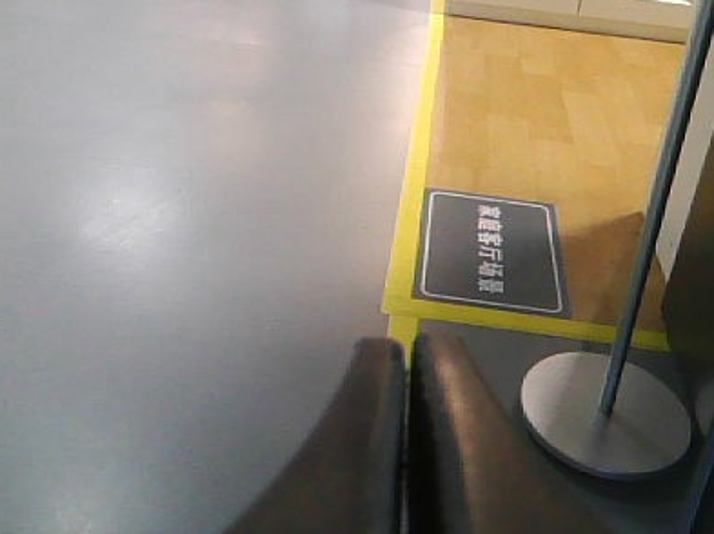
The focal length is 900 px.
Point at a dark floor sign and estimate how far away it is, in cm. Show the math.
Position in the image: (491, 255)
Edge pixels: (421, 243), (560, 260)
Span in pixels = sqrt((560 - 421)**2 + (260 - 243)**2) = 140 px
Real span ~ 29.2 cm
Depth = focal length * real span / span in pixels = 900 * 29.2 / 140 = 187.7 cm
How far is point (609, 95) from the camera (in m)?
2.748
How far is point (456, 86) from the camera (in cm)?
269.9
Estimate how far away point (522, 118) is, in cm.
252.9
